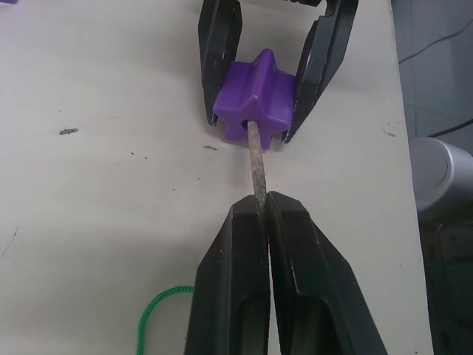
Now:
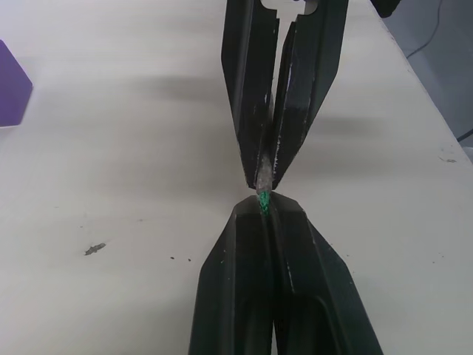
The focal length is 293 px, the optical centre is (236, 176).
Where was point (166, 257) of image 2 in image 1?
[126, 151]
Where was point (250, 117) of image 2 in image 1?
moved
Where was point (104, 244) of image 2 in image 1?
[77, 129]
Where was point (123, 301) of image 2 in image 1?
[83, 176]
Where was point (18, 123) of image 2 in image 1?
[15, 2]
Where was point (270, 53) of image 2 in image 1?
moved
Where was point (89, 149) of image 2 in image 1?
[78, 45]
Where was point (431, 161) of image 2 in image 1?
[375, 131]
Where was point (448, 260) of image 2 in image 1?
[352, 208]
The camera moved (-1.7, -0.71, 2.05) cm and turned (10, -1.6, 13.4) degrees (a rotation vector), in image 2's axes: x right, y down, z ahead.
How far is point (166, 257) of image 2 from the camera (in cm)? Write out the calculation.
Same point in image 1: (126, 151)
Lens distortion: small
Without the rotation = (126, 151) rotated by (-10, 1.6, -13.4) degrees = (138, 227)
Parallax in y = 227 - 257 = -30 px
Pixels from centre = 227 - 176 = 51 px
Depth = (focal length × move down - pixels from centre × move ahead) / parallax = (293 × (-0.71) - 51 × 2.05) / (-30) = (-208.03 - 104.55) / (-30) = -312.58 / (-30) = 10.4 cm
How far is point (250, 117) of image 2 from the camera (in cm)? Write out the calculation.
Same point in image 1: it moved, so can't triangulate
Depth by eye ≈ 8.4 cm
